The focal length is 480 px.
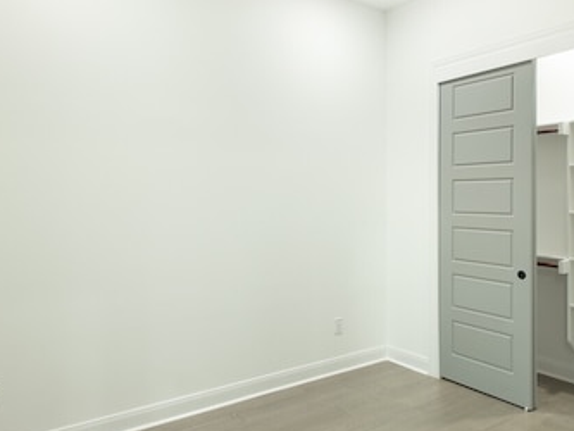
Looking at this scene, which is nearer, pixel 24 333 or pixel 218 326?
pixel 24 333

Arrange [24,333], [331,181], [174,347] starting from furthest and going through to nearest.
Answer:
[331,181]
[174,347]
[24,333]

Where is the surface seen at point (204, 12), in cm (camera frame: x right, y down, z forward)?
(-56, -140, 328)

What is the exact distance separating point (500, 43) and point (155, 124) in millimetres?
2446

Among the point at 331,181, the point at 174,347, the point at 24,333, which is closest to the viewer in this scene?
the point at 24,333

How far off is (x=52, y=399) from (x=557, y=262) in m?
3.48

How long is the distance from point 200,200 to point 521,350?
243 cm

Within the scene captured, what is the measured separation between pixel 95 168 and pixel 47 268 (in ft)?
2.07

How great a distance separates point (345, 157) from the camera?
4.04 m

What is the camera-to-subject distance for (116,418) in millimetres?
2996

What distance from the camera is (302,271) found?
381cm

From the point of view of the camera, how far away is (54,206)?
2792mm

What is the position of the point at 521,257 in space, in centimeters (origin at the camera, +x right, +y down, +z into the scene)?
(162, 29, 323)

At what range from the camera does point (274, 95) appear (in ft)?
11.9

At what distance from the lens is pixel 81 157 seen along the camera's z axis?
2862 mm

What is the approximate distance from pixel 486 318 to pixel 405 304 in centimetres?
79

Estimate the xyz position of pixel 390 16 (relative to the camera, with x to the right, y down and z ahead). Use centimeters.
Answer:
(94, -180, 422)

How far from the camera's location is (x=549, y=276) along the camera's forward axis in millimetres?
3839

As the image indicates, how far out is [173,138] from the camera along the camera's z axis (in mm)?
3174

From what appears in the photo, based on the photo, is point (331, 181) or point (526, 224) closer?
point (526, 224)

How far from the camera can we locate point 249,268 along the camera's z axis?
3.53 meters

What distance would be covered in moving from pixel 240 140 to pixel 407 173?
153cm

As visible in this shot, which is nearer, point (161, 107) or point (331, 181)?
point (161, 107)
